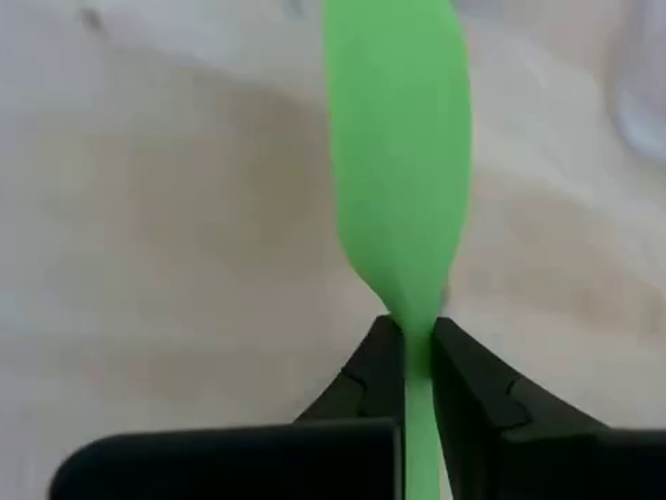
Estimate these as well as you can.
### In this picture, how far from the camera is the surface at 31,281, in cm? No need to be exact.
Close to 12 centimeters.

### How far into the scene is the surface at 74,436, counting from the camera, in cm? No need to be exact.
It's 12 centimeters away.

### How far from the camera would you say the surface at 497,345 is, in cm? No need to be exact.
Depth: 17 centimeters.

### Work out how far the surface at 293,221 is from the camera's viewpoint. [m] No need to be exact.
That's 0.13 meters.

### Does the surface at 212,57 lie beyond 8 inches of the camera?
no

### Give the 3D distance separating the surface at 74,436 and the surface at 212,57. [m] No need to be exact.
Around 0.11 meters, point to point.

